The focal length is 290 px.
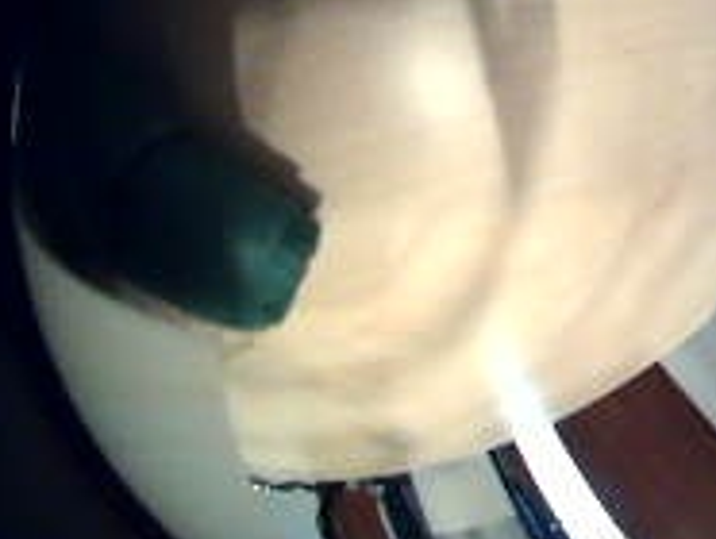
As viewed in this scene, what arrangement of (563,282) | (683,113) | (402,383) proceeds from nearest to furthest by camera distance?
(683,113) → (563,282) → (402,383)

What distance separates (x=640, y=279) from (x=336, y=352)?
0.133m

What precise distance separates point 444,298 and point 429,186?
0.041 metres

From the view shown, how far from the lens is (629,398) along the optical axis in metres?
0.970

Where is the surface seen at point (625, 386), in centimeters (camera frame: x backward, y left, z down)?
(-99.8, -107.9, 68.8)

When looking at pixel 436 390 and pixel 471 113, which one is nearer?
pixel 471 113

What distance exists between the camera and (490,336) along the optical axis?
0.111 metres

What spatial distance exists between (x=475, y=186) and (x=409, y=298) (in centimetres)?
4.2

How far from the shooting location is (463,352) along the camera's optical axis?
117mm

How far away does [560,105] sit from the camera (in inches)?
1.81

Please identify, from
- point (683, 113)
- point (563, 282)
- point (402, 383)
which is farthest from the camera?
point (402, 383)

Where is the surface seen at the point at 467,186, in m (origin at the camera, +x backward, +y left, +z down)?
(-0.064, -0.025, -0.019)

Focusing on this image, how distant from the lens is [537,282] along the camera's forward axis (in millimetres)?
89

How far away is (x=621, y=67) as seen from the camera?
3.5cm

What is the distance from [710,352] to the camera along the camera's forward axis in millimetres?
629

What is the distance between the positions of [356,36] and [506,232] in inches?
2.42

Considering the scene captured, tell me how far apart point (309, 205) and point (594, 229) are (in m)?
0.084

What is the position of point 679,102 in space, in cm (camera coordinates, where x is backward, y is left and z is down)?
(-3.6, -8.7, -4.3)

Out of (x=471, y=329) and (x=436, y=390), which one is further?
(x=436, y=390)

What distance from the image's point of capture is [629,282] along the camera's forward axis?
3.71 inches

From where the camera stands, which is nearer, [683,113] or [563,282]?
[683,113]

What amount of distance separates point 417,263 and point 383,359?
51 mm

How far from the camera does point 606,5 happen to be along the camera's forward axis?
0.027 metres
